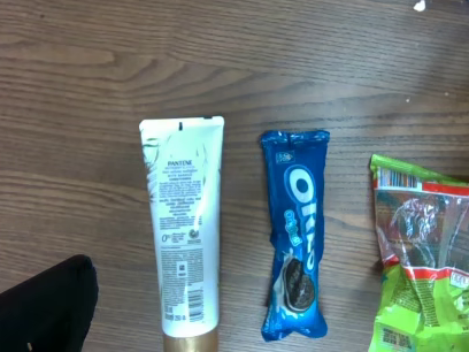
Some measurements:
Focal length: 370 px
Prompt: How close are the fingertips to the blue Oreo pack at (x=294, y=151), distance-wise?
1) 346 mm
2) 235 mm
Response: 2) 235 mm

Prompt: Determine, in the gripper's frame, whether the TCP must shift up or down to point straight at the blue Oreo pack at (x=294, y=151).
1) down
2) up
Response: 1) down

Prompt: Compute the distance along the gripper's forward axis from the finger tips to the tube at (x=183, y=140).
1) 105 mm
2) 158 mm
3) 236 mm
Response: 3) 236 mm

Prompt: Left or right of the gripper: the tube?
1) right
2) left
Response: 2) left

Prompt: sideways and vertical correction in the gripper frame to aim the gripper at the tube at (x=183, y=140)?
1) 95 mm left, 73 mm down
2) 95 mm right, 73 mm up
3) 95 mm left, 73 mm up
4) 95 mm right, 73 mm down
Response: 1) 95 mm left, 73 mm down

